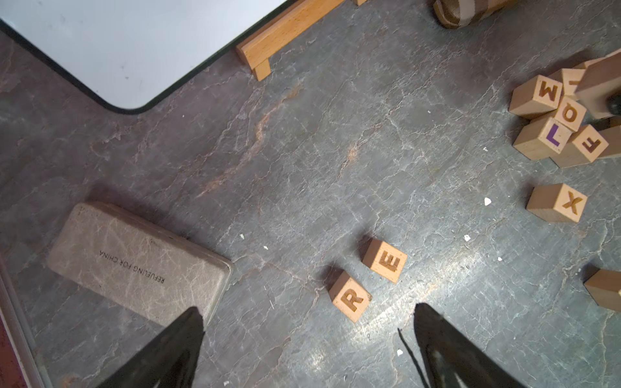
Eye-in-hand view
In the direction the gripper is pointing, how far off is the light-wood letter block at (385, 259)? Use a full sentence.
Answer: The fingertips would come level with the light-wood letter block at (385, 259) after a forward move of 0.107m.
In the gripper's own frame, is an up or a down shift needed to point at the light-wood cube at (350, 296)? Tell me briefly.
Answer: The gripper should go down.
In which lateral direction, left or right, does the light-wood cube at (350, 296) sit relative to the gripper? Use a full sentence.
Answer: The side of the gripper that the light-wood cube at (350, 296) is on is the right.
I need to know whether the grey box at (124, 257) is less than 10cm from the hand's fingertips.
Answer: no
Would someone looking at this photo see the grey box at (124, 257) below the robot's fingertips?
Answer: No.
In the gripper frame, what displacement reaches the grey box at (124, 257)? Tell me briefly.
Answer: Move 0.177m left, 0.059m down and 0.098m forward.
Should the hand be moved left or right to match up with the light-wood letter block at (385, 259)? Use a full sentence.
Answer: Relative to my fingers, the light-wood letter block at (385, 259) is on my right.
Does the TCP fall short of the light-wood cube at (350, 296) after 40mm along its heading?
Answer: yes
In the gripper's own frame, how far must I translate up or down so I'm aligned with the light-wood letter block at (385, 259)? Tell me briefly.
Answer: Go 0.070m down.
